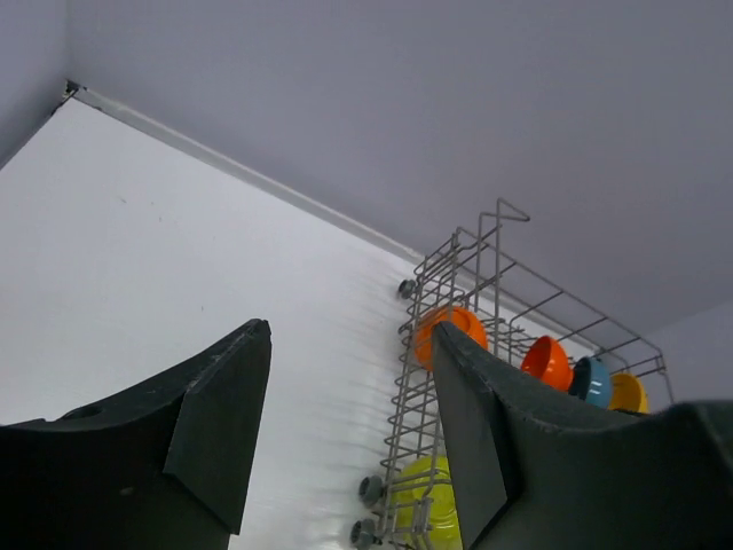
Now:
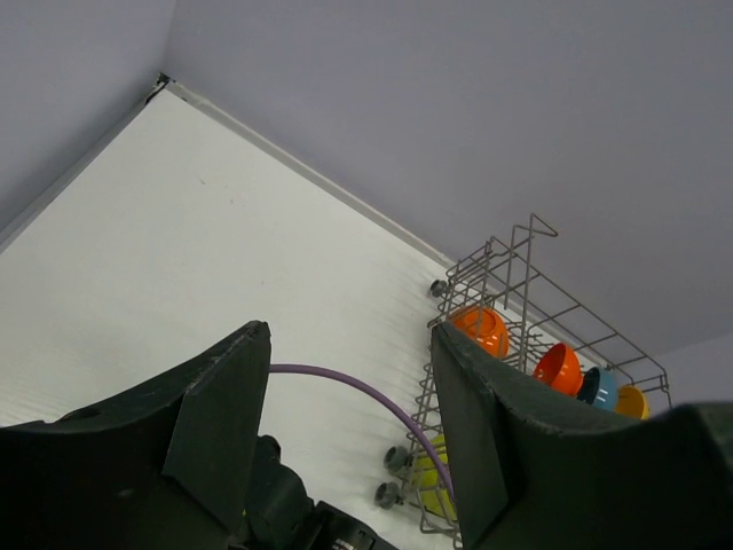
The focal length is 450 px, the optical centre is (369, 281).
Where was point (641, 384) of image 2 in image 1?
[637, 368]
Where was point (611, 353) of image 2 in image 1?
[601, 338]
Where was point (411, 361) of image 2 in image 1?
[383, 375]
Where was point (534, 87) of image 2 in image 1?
[485, 55]
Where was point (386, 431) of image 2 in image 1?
[358, 459]
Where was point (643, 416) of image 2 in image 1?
[640, 406]
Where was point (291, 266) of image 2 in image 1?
[235, 284]
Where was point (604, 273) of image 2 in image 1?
[585, 253]
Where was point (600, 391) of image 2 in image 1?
[593, 383]
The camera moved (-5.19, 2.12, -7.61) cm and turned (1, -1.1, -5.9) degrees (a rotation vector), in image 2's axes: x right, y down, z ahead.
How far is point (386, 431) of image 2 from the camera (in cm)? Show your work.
In image 1: (358, 459)
Lens distortion: small
Without the rotation = (358, 459) rotated by (-1, 1.1, 5.9) degrees = (348, 466)
Disparity in x = 348 - 386 = -38 px
Pixels from centre = 348 - 369 = -21 px
Depth = (focal length * move right - pixels from centre * move ahead) / disparity = (450 * (-5.19) - (-21) * (-7.61)) / (-38) = (-2335.5 - 159.81) / (-38) = -2495.31 / (-38) = 65.7 cm
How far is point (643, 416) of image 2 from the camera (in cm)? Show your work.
In image 1: (640, 406)
Lens distortion: small
Without the rotation = (640, 406) rotated by (-1, 1.1, 5.9) degrees = (638, 444)
Disparity in y = 444 - 416 = 28 px
Pixels from centre = 444 - 281 = 163 px
Depth = (focal length * move down - pixels from centre * move ahead) / disparity = (450 * 2.12 - 163 * (-7.61)) / 28 = (954 - (-1240.43)) / 28 = 2194.43 / 28 = 78.4 cm
